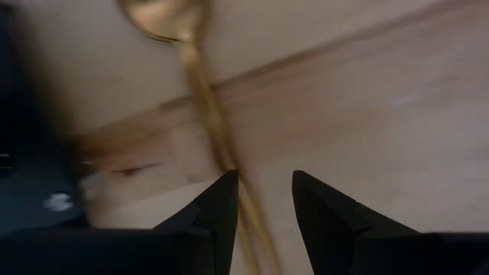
Find the gripper-frame vertical offset from the pointing axis to the gold spoon. Round it.
3 inches up.
Does the TCP fall short of the gold spoon after 0.6 inches along its heading? Write 1 for yes and 0 for no.
1
Lateral offset direction of the gold spoon relative to the TCP: left or right?
Left.
